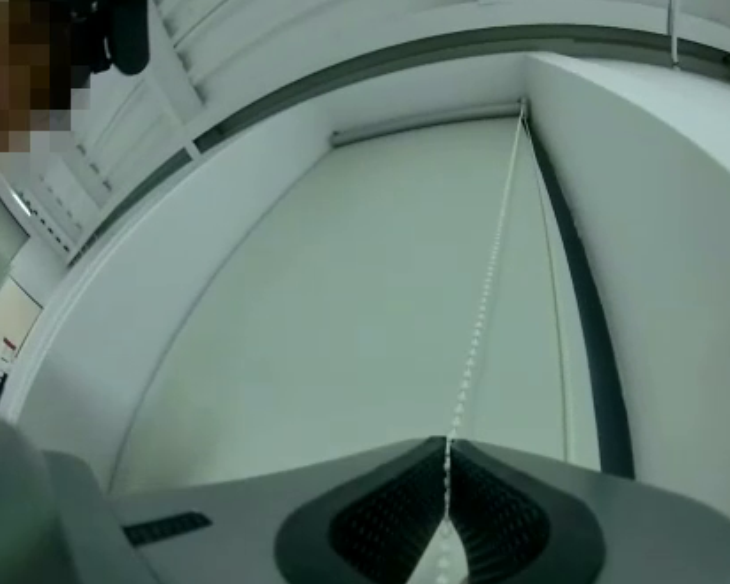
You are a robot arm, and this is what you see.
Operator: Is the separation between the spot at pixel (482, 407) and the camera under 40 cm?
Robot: Yes
